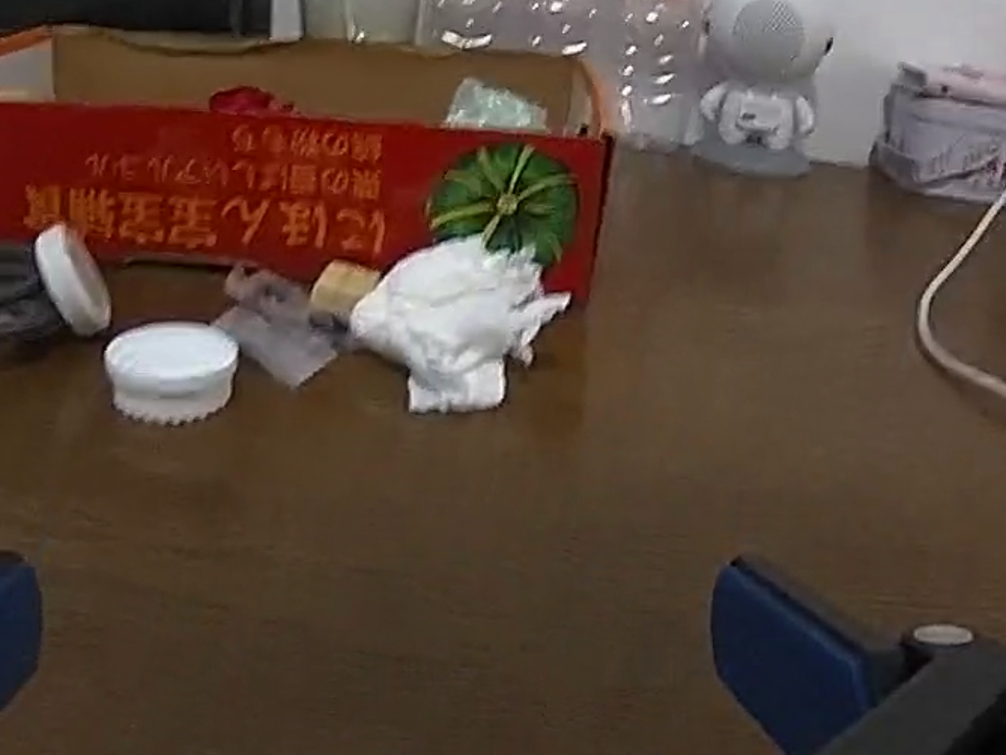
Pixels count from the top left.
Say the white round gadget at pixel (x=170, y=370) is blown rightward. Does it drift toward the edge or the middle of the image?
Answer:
The middle.
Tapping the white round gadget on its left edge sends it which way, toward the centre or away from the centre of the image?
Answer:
Toward the centre.
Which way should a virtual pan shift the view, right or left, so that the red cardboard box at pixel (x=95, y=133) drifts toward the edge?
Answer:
Right.
